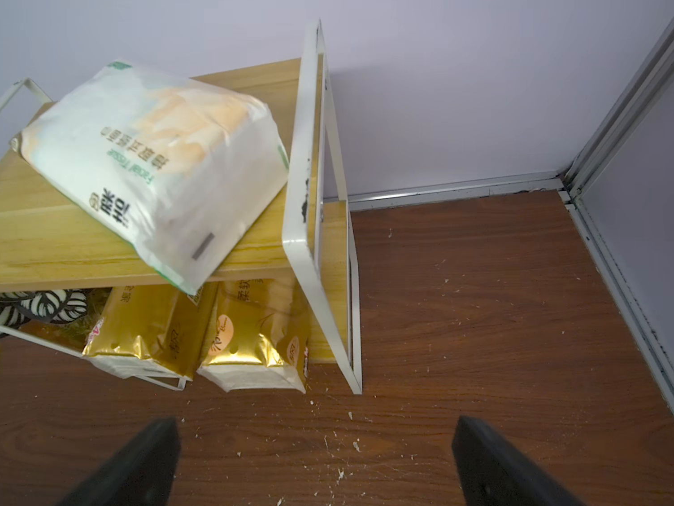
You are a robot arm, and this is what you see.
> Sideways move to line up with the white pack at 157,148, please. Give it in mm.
61 mm left.
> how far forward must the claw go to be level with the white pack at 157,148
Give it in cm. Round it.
7 cm.
